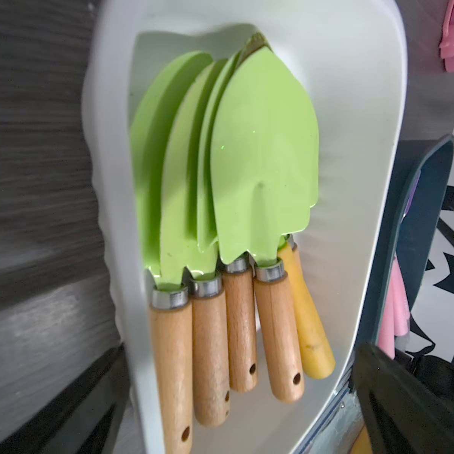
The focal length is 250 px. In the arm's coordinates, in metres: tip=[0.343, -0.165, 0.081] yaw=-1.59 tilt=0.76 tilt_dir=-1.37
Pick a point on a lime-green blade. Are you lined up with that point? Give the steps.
Lime-green blade: pixel (265, 133)
Spot straight below the gripper: (188, 315)
Gap right in the image ≈ 0.046 m
Gap up in the image ≈ 0.076 m
Image right, in the arm's axes = (cos(yaw), sin(yaw)) = (cos(-1.59), sin(-1.59)) = (-0.019, -1.000)
Image up, in the arm's axes = (-sin(yaw), cos(yaw)) = (1.000, -0.019)
Move = gap right × image right + gap up × image up = 0.046 × (-0.019, -1.000) + 0.076 × (1.000, -0.019) = (0.075, -0.047) m
Goal = tip + move = (0.343, -0.165) + (0.075, -0.047) = (0.418, -0.212) m
Distance to move = √(0.075² + (-0.047)²) = 0.089 m
Lined up (within 0.02 m)? 0.089 ≥ 0.02, so no
